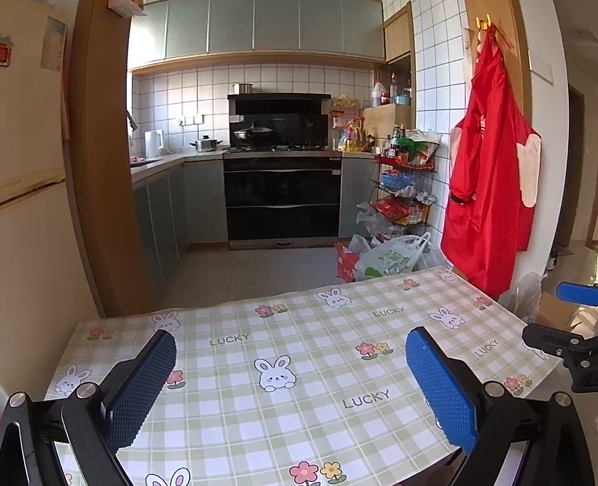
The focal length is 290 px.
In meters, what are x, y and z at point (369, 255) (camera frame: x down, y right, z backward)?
(0.074, 0.419, -1.669)

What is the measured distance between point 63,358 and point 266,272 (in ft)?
5.120

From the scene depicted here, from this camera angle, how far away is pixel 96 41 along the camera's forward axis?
0.540 meters

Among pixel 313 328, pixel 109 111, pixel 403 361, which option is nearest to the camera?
pixel 403 361

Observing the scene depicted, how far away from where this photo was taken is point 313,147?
2.313 meters

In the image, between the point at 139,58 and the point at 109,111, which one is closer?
the point at 109,111

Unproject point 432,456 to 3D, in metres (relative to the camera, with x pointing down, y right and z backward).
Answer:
(0.337, 0.216, -0.323)

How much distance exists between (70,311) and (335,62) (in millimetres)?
2670

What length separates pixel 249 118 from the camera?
2.369 m

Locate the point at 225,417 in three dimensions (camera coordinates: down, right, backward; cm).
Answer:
(29.9, -12.3, -41.3)

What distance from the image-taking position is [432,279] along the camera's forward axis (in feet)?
2.906

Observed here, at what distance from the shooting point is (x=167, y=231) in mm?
1683

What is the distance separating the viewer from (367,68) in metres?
2.372

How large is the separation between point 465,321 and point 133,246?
116.5 centimetres

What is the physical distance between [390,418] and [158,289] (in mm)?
1407

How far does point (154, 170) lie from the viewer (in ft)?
4.452

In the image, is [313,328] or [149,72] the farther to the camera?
[149,72]

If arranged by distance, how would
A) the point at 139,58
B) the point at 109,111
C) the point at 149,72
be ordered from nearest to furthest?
the point at 109,111 < the point at 139,58 < the point at 149,72

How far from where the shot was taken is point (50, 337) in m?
0.482

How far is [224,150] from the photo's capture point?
2476mm

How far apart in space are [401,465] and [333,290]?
55.4 cm

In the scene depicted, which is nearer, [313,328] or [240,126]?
[313,328]

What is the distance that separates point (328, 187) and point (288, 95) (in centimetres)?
91.9
